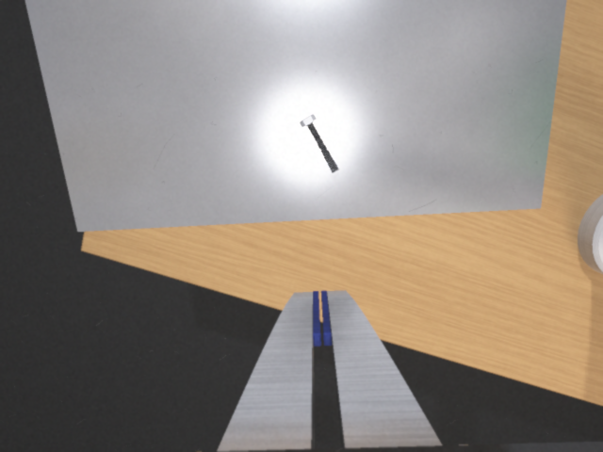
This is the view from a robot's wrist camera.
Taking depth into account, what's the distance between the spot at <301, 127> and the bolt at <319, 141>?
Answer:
1.9 cm.
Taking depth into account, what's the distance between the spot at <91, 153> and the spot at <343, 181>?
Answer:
22.1 cm.
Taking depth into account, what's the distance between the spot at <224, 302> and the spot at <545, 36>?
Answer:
92.9 cm.
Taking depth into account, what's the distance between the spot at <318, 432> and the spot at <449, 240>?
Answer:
104.8 cm.
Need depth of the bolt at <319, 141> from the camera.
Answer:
29.2 cm.
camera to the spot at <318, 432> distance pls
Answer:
113.6 cm.
